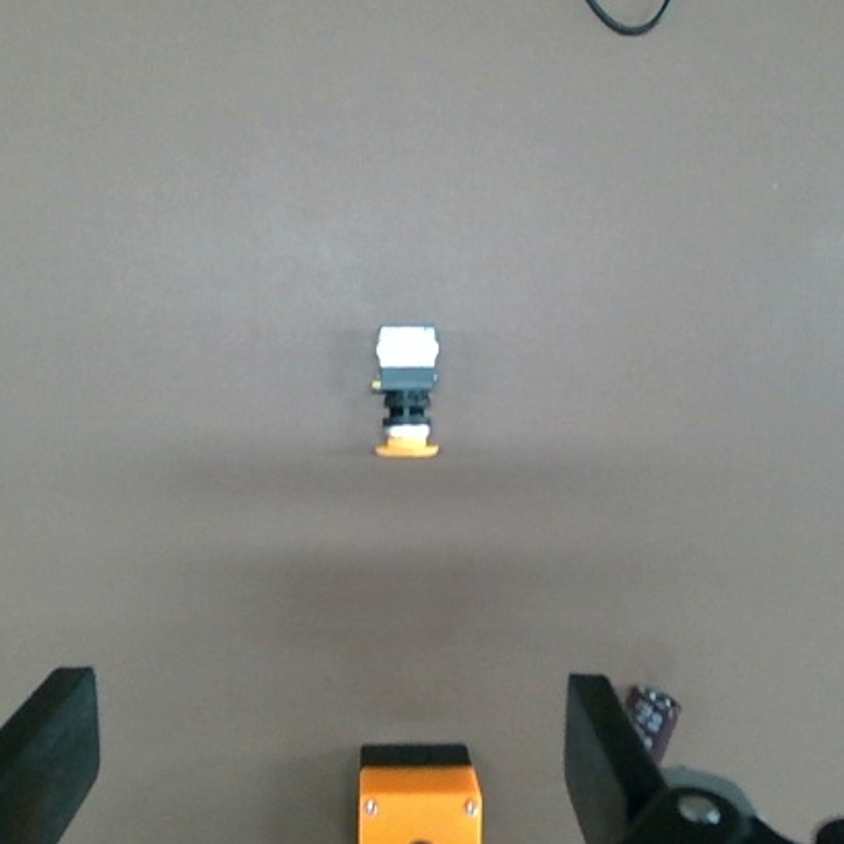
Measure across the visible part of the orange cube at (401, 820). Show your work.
Actual span ≈ 7.4 cm
Edges: (356, 820), (483, 820)
Span in the image = 483 - 356 = 127 px
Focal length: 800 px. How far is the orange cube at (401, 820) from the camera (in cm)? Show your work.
Distance = focal length × actual span / span in the image = 800 × 7.4 / 127 = 46.6 cm
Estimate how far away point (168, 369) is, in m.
0.503
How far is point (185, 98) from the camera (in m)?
0.493
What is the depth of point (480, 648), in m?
0.522
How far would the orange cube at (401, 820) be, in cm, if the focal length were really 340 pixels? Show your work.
Distance = focal length × actual span / span in the image = 340 × 7.4 / 127 = 19.8 cm
